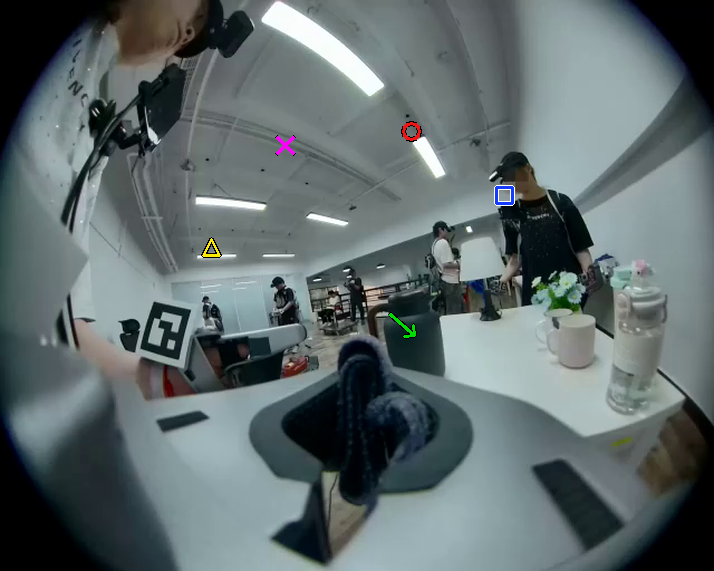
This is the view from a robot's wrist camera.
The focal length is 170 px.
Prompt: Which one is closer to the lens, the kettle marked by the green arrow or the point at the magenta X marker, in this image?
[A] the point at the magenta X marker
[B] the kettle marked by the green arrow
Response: B

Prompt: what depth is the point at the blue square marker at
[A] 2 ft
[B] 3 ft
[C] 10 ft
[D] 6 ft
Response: C

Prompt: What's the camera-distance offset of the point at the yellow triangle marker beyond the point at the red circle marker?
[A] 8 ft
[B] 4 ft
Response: A

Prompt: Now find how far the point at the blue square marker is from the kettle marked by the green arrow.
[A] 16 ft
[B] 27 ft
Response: A

